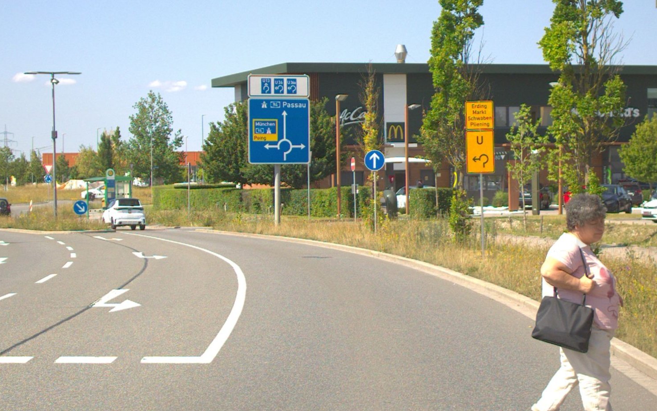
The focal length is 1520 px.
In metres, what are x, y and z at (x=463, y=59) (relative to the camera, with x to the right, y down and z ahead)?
(3.01, -3.23, 34.15)

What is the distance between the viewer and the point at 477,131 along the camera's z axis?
31975mm

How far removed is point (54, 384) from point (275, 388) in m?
1.74

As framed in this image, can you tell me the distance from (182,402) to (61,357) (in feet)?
10.9

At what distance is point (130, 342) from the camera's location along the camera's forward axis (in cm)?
1519

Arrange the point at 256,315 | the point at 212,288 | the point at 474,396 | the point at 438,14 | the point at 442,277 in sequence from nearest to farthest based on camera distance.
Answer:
the point at 474,396 < the point at 256,315 < the point at 212,288 < the point at 442,277 < the point at 438,14

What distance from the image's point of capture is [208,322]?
1738 cm

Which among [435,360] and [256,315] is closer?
[435,360]

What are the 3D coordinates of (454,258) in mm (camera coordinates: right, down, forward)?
(2500, 1042, 30240)

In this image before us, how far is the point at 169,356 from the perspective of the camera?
13.9m

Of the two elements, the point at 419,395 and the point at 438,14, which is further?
the point at 438,14

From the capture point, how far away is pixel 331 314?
18955 millimetres

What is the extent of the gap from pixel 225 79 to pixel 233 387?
4892 centimetres

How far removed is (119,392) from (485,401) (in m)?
2.72

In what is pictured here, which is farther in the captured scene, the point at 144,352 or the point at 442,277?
the point at 442,277

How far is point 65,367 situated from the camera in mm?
13078

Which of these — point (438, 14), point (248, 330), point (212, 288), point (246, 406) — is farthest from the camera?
point (438, 14)

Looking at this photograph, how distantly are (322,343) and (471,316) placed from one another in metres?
4.07

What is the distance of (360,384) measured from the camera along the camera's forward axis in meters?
11.9

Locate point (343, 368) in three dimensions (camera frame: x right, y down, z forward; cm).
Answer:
(13, 138, 1303)

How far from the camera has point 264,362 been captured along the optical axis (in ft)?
44.1

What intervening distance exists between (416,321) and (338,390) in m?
6.42

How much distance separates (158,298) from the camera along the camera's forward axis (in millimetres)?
21542
